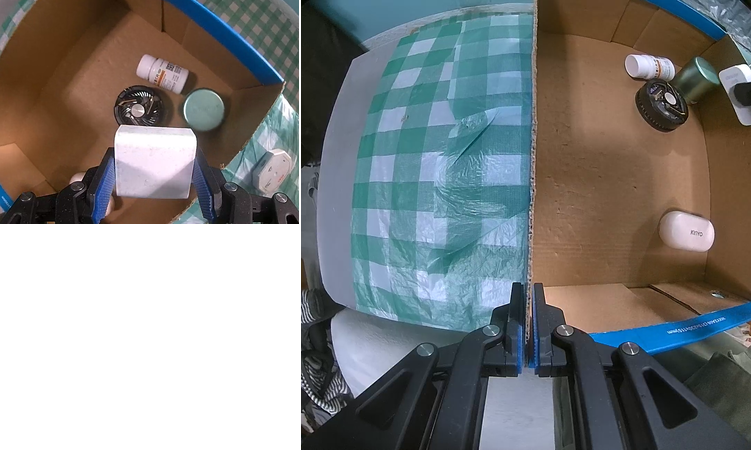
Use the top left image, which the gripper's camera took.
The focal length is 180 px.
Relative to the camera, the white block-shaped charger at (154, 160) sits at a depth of 10.8 cm.
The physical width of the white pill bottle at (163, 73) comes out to 3.1 cm.
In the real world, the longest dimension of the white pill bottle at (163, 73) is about 5.8 cm.
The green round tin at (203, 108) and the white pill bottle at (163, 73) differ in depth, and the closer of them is the green round tin.
